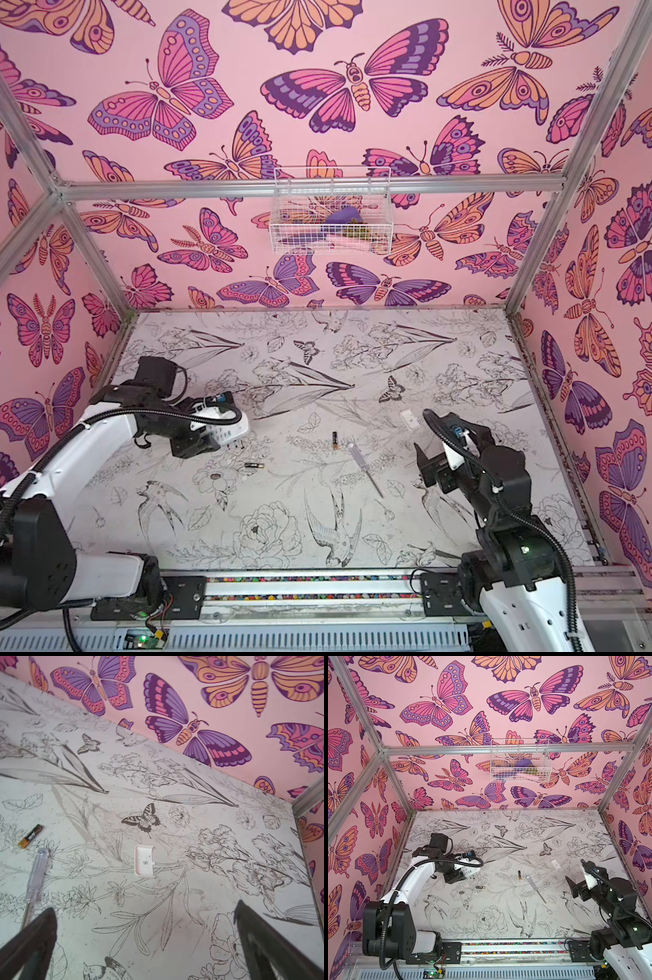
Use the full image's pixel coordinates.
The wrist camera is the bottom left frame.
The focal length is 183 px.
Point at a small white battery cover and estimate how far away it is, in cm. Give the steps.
Pixel: (144, 862)
Edges: (144, 845), (144, 877)
Span in pixels = 877 - 845 = 32 px
Real span: about 5.4 cm
Depth = focal length * real span / span in pixels = 183 * 5.4 / 32 = 30.9 cm
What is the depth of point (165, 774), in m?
0.496
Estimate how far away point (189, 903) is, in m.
0.296
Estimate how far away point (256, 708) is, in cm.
47.5
